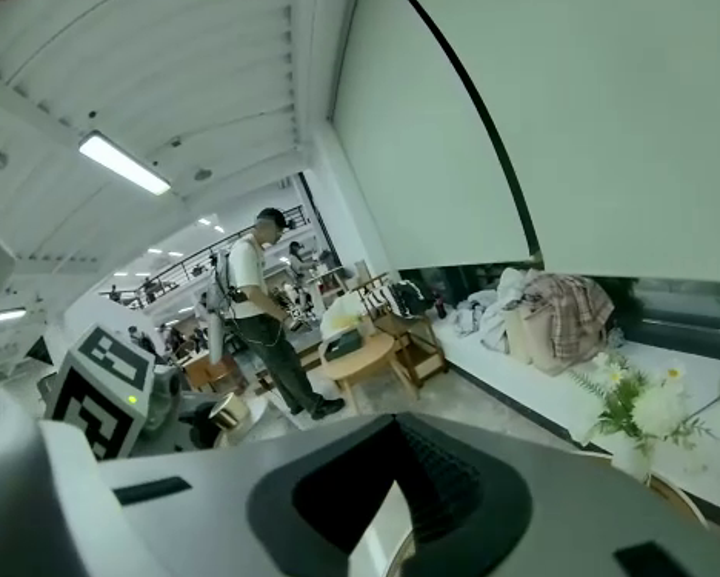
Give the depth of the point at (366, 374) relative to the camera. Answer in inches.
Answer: 52.5 inches
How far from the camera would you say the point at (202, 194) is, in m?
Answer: 3.049 meters
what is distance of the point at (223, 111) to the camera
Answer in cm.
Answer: 187.1 centimeters
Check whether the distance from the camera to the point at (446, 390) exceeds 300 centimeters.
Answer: No
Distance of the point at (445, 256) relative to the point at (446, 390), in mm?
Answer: 911 millimeters
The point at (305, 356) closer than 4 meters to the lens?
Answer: Yes
